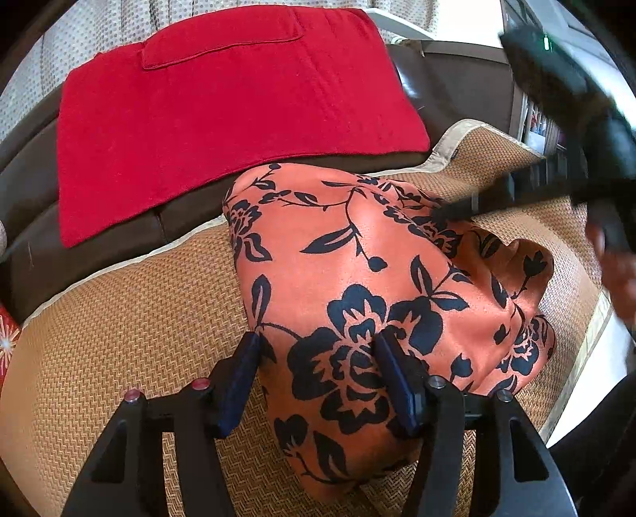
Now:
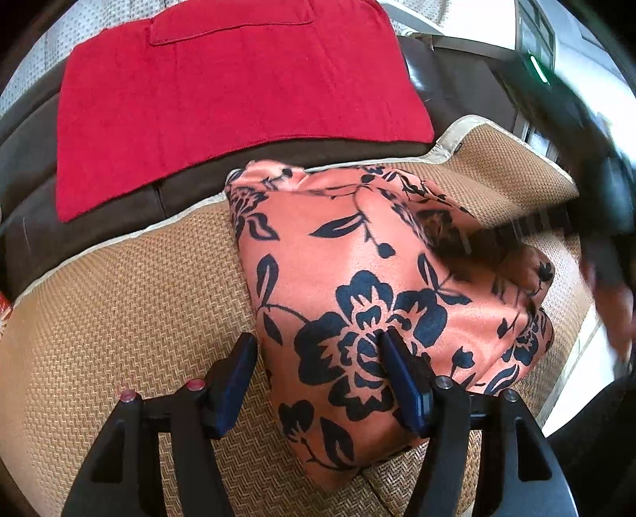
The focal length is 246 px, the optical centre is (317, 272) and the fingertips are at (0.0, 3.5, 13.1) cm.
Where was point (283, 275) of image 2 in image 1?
[275, 294]
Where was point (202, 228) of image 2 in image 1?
[202, 253]
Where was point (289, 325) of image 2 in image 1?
[282, 342]
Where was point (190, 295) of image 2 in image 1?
[192, 320]
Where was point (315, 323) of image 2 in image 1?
[307, 339]
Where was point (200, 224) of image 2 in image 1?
[200, 248]
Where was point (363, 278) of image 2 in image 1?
[355, 292]
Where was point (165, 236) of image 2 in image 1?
[166, 261]
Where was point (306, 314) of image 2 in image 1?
[298, 331]
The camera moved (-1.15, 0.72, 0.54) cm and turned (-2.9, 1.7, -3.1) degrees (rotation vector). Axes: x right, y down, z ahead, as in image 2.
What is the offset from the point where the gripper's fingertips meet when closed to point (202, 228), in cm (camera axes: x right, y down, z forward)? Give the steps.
In image 1: (202, 253)
Lens distortion: small
Corrected for the turn = (202, 253) rotated by (2.9, -1.7, 3.1) degrees = (194, 234)
Parallax in x = 194 - 202 = -8 px, too small to triangulate
Depth ≈ 26.0 cm
Right of the camera ≈ -13.4 cm
Down from the camera ≈ -5.2 cm
From the fingertips = (right, down, depth) - fingertips = (-13.4, -5.2, 26.0) - (0.0, 3.5, 13.1) = (-13.4, -8.7, 12.9) cm
Would closing now pinch that exact spot? no
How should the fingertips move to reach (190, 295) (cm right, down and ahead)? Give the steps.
In image 1: (192, 320)
Lens distortion: too large to triangulate
Depth ≈ 19.6 cm
Right of the camera ≈ -11.3 cm
Down from the camera ≈ 2.0 cm
From the fingertips = (right, down, depth) - fingertips = (-11.3, 2.0, 19.6) - (0.0, 3.5, 13.1) = (-11.3, -1.5, 6.5) cm
Would closing now pinch that exact spot? no
